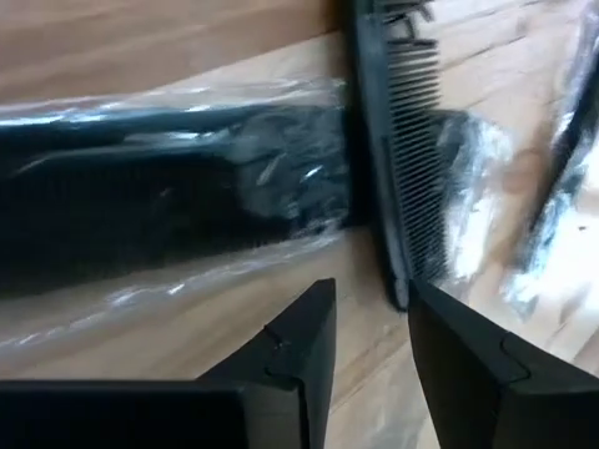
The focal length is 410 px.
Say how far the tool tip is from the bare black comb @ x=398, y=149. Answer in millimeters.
40 mm
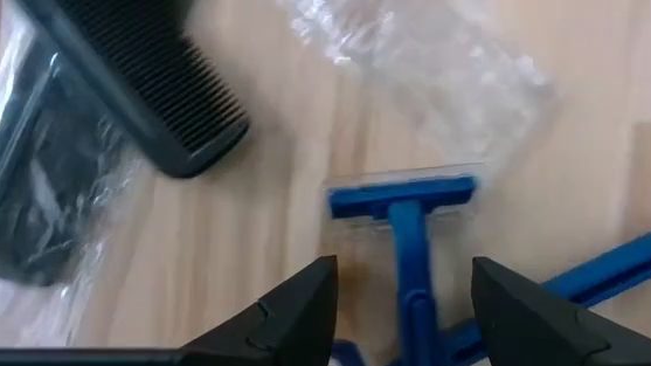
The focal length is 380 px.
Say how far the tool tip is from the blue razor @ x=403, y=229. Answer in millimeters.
17 mm
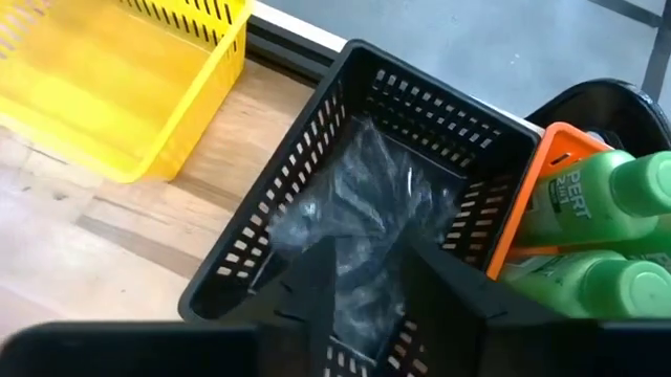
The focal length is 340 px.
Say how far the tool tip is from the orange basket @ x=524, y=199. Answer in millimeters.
89 mm
